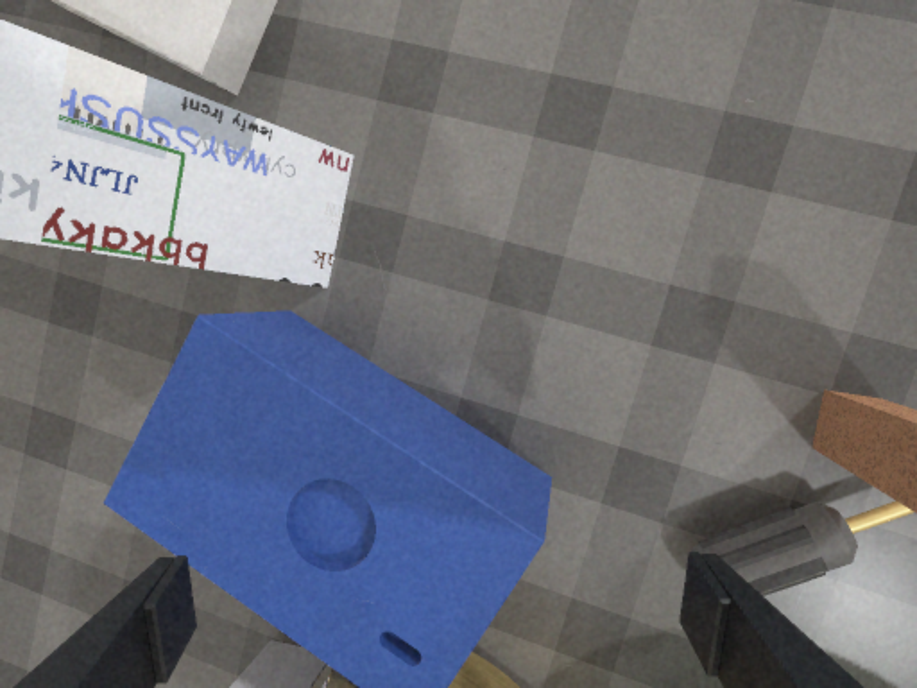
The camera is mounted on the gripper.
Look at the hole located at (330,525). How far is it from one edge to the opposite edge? about 23 mm
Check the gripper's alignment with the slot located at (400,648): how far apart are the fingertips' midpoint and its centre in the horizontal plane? about 31 mm
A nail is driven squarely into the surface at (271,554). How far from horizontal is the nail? about 90 deg
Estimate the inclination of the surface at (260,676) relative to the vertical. about 0 deg
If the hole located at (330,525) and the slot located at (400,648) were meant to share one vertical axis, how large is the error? about 34 mm
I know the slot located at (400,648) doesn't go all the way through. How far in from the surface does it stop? about 6 mm
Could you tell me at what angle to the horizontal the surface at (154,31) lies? about 0 deg
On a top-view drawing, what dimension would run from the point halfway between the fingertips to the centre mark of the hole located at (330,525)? about 33 mm
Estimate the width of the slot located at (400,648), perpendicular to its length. about 5 mm
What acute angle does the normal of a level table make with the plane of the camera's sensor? about 78 deg
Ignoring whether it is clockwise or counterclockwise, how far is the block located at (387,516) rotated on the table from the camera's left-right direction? about 31 deg
